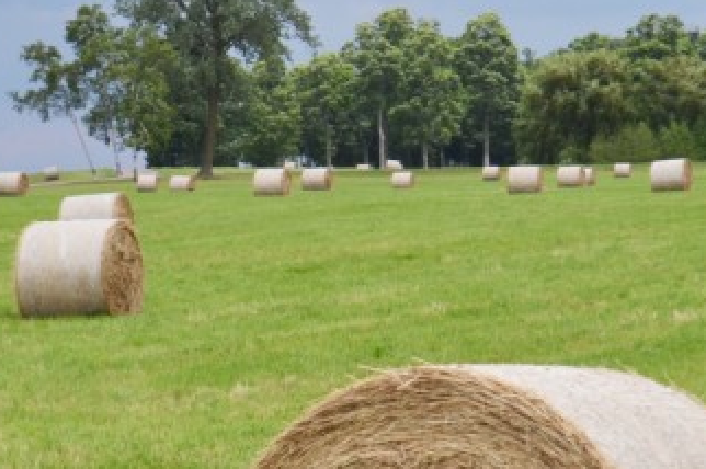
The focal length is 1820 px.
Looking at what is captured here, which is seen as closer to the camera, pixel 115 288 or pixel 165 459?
pixel 165 459

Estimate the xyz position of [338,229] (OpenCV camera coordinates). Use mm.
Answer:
(-330, -123, 42279)

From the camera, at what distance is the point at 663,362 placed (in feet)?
60.1

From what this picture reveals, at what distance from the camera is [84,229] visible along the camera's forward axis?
81.2 feet

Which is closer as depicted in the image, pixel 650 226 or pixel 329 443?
pixel 329 443

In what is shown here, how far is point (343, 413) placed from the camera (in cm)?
725

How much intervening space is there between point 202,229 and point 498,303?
22.0 metres

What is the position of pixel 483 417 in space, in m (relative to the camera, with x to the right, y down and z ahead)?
(0.49, 0.69, 6.83)

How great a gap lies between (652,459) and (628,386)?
0.54m

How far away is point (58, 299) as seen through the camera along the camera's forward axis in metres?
24.6

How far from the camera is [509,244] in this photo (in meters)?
34.4

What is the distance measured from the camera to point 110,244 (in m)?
24.7

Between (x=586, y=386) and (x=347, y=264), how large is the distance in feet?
81.4

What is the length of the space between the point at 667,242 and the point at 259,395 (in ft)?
60.0

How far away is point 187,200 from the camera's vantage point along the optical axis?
224 feet

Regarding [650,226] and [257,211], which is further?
[257,211]

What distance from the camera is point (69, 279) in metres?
24.5

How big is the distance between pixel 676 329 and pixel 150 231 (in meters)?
25.9

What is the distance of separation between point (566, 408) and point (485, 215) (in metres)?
38.5

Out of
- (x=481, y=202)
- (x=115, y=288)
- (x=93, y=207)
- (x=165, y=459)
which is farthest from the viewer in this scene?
(x=481, y=202)

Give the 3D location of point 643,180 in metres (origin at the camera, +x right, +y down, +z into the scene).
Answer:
(11.52, -2.12, 72.25)

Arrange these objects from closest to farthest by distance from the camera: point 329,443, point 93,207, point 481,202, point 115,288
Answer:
point 329,443 < point 115,288 < point 93,207 < point 481,202

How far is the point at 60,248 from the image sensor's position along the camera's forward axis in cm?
2463
